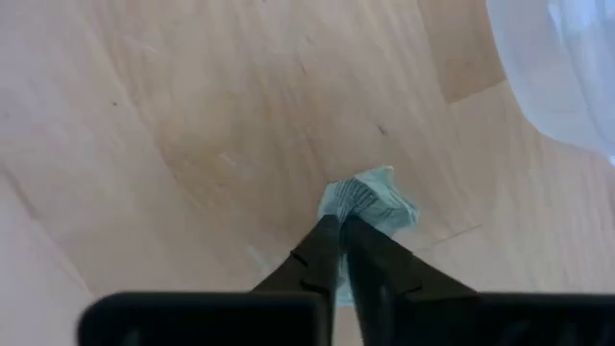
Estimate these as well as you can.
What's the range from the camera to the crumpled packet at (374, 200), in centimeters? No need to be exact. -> 10
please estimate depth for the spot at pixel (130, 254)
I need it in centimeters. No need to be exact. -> 10
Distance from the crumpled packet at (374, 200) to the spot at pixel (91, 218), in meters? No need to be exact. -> 0.09
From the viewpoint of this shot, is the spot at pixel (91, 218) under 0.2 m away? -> yes
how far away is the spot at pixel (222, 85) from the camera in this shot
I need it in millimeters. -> 91
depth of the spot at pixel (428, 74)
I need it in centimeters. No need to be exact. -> 9
